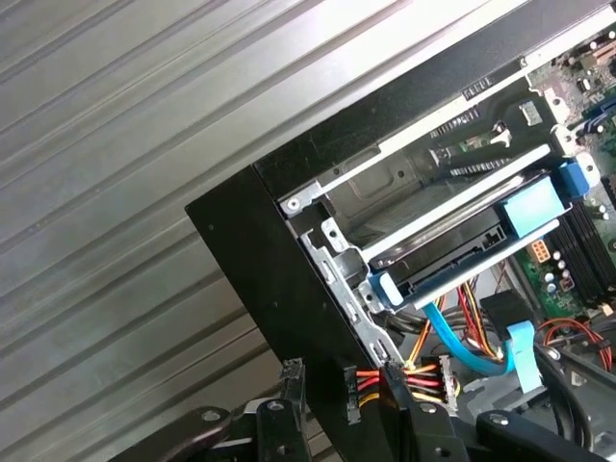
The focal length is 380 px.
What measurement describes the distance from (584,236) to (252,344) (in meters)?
0.308

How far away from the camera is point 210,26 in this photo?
1.057 feet

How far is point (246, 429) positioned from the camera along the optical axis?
10.2cm

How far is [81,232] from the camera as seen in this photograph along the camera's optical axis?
33.3 cm

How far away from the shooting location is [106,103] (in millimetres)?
324

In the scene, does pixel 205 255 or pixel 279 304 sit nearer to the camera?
pixel 279 304

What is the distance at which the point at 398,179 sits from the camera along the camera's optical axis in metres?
0.337

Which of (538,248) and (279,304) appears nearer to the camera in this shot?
(279,304)

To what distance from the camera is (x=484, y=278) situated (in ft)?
1.131

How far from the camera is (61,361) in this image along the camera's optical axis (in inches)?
13.47

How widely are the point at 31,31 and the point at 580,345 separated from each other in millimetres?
529

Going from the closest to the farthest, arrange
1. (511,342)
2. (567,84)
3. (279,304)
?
1. (511,342)
2. (279,304)
3. (567,84)

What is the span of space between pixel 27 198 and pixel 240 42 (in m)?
0.229

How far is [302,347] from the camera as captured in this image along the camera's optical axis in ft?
0.560

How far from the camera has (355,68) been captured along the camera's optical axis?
0.329m

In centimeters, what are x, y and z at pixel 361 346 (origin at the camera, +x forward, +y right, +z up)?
(17.6, 2.5, -5.1)

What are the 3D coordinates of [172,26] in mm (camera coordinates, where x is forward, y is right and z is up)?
(321, -115, 178)

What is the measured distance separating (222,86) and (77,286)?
0.219 meters

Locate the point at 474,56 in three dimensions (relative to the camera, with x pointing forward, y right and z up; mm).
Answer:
(162, 72, 77)

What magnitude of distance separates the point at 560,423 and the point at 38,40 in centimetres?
48.7

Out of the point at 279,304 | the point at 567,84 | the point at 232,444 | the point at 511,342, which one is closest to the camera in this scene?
the point at 232,444

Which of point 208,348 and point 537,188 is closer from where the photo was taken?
point 537,188

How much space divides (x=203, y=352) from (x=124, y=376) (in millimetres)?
76
